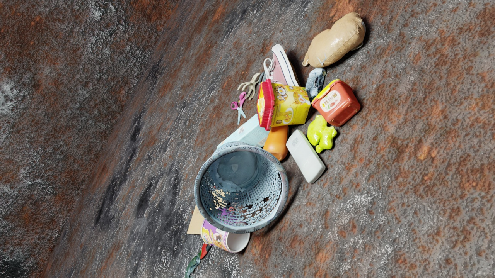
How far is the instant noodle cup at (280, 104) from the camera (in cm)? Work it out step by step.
Edges: (257, 104), (311, 104)
True span ≈ 14.6 cm
Apparent span = 311 − 257 = 54 px
Focal length ≈ 350 px
Distance from the camera = focal length × true span ÷ apparent span = 350 × 14.6 ÷ 54 = 94.6 cm
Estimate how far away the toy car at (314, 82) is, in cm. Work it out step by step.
Edges: (319, 67), (310, 101)
True span ≈ 9.8 cm
Apparent span = √((319 − 310)² + (101 − 67)²) = 35 px
Distance from the camera = focal length × true span ÷ apparent span = 350 × 9.8 ÷ 35 = 98.0 cm
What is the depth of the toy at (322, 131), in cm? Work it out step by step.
Edges: (308, 125), (332, 147)
True span ≈ 8.0 cm
Apparent span = √((332 − 308)² + (147 − 125)²) = 33 px
Distance from the camera = focal length × true span ÷ apparent span = 350 × 8.0 ÷ 33 = 84.8 cm
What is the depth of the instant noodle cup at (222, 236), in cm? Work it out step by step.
Edges: (201, 230), (247, 244)
True span ≈ 13.0 cm
Apparent span = √((247 − 201)² + (244 − 230)²) = 48 px
Distance from the camera = focal length × true span ÷ apparent span = 350 × 13.0 ÷ 48 = 94.8 cm
